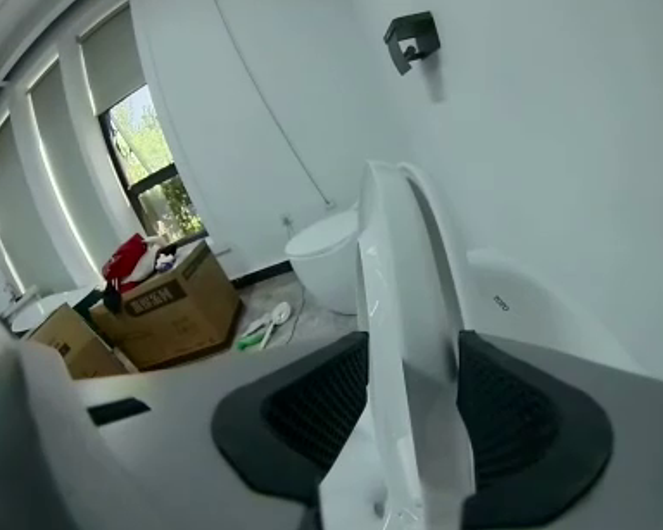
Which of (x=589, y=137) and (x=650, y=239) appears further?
(x=589, y=137)

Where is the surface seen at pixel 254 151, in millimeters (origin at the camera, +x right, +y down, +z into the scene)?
(-570, -766, 1762)

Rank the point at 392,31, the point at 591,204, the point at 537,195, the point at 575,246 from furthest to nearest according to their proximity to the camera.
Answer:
the point at 392,31 → the point at 537,195 → the point at 575,246 → the point at 591,204

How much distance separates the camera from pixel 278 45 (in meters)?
1.40

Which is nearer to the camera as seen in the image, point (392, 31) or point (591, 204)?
point (591, 204)

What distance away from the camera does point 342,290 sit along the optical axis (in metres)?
1.27

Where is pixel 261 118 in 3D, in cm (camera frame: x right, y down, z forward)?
(-52.6, -96.3, 164.9)

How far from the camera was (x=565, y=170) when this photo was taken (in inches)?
10.71

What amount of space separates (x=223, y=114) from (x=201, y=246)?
2.907ft

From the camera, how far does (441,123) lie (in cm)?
69.5

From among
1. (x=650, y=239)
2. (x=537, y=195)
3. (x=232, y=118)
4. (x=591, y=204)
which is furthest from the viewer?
(x=232, y=118)

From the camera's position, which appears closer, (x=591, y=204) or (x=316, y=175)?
(x=591, y=204)

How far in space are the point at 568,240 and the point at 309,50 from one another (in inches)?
72.18

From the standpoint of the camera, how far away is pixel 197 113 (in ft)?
5.40

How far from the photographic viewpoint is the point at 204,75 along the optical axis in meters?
1.52

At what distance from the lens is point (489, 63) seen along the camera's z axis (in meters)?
0.33

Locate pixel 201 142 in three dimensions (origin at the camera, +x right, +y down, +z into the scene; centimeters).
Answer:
(-97.5, -81.4, 174.7)

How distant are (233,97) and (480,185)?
5.689 feet

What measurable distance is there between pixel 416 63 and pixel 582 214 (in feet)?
2.38

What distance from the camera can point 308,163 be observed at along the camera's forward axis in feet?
5.85

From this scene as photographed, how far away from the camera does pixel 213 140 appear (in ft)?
5.70

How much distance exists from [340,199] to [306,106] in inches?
27.68

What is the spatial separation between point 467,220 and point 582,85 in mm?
688
